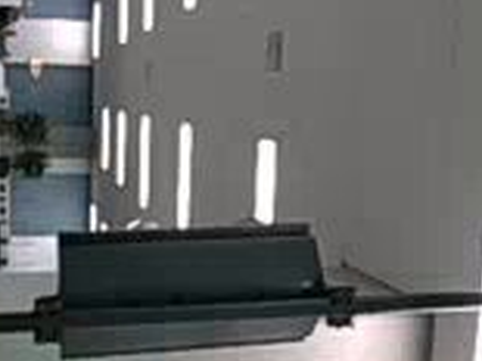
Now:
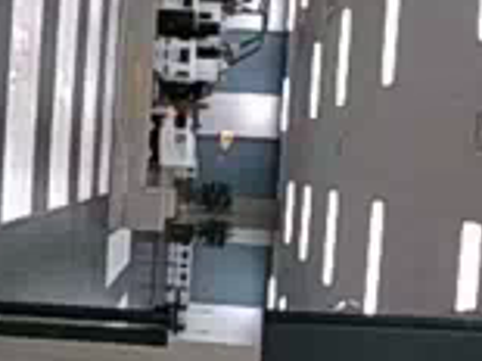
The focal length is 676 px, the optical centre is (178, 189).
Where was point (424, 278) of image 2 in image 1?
[228, 195]
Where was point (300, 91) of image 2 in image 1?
[109, 16]
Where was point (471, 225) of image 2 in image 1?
[266, 141]
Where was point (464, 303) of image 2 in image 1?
[263, 215]
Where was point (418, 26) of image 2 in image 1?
out of view
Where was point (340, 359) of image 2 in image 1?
[133, 274]
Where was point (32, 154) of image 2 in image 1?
out of view
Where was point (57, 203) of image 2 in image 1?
out of view
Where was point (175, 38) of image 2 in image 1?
out of view
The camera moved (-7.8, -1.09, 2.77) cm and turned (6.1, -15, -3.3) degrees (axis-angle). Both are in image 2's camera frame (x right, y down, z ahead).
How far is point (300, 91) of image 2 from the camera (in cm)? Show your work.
Match in image 1: (109, 16)
Lens distortion: small
Corrected for the turn = (109, 16) rotated by (-6.1, 15, 3.3) degrees = (295, 91)
Shift in x = 295 - 300 = -5 px, too small to triangulate
Depth by eye ≈ 1079.5 cm
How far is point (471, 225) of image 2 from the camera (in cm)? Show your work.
Match in image 1: (266, 141)
Lens distortion: small
Corrected for the turn = (266, 141) rotated by (-6.1, 15, 3.3) degrees = (457, 223)
Shift in x = 457 - 471 = -14 px
Pixels from centre = 457 - 178 = 279 px
Depth = (focal length · move right - pixels from centre · move ahead) / shift = (676 · (-7.8) - 279 · 2.77) / (-14) = (-5272.8 - 772.83) / (-14) = -6045.63 / (-14) = 431.8 cm
